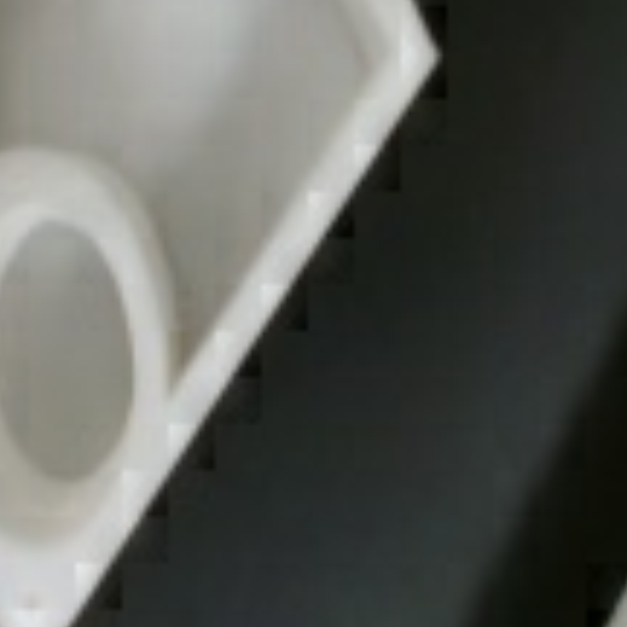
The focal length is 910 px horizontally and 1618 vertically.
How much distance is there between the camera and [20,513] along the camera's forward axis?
0.13 meters

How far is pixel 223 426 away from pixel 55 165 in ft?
0.13

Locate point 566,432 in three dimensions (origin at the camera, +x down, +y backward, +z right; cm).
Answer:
(1.1, -15.3, 4.2)

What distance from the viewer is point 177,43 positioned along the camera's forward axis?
145 mm

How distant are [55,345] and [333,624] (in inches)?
2.05

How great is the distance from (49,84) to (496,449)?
0.260 feet

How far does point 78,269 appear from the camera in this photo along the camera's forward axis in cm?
14.5

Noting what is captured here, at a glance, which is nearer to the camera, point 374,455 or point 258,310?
point 258,310

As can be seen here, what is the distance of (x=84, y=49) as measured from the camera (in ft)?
0.47

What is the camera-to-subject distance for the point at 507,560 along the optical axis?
0.15 metres

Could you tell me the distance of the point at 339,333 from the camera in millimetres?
150

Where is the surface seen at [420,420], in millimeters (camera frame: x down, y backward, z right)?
(10, -152, 18)

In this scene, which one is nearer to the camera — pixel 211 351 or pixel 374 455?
pixel 211 351

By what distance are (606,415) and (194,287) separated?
0.07 metres

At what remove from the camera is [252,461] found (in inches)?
5.92

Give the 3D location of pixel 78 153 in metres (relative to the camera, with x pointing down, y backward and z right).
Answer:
(-0.014, -0.145, -0.037)

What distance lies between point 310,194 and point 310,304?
31 mm

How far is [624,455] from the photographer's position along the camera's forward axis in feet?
0.51

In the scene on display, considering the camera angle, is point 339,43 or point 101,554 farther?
point 339,43

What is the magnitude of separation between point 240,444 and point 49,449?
0.03 metres

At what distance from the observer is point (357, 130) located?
0.391 feet
